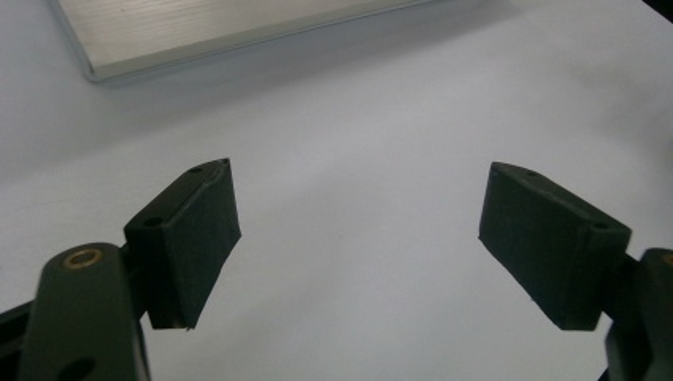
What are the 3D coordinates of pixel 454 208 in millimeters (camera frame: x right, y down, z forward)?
(76, 12, 223)

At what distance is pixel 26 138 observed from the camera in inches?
6.93

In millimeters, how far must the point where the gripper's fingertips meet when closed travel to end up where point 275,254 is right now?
90

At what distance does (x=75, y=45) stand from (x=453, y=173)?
24.4 centimetres

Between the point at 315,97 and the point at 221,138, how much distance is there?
7.2 centimetres

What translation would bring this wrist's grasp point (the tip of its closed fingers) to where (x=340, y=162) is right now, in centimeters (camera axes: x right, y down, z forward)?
(-0.2, -1.3, 11.0)

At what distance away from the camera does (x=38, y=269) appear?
0.151 m

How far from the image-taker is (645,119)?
32.5 cm

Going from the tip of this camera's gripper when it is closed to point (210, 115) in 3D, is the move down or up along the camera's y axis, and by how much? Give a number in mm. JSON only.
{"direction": "up", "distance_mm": 42}

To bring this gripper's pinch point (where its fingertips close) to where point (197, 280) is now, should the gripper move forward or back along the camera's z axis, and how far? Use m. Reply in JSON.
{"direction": "back", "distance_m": 0.025}

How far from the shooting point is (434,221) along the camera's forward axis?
0.702ft

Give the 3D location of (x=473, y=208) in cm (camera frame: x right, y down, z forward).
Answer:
(9.0, 1.2, 22.7)

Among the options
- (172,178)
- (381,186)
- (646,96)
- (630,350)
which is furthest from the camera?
(646,96)

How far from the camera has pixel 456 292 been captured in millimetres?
195

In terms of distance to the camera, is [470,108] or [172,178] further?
[470,108]

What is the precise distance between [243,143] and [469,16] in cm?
26.8

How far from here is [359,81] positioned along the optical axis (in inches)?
10.09

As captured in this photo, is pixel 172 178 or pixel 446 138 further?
pixel 446 138

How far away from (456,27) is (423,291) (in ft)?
0.835

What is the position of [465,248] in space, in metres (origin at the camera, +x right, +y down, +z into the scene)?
(0.079, 0.035, 0.211)

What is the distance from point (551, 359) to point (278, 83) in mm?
236

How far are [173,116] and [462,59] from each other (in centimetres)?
23.9

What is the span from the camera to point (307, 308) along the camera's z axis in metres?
0.171

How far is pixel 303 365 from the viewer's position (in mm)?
158

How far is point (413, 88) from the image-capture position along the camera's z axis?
0.879 ft

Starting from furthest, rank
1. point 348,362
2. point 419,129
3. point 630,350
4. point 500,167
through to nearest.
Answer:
point 419,129 → point 348,362 → point 500,167 → point 630,350
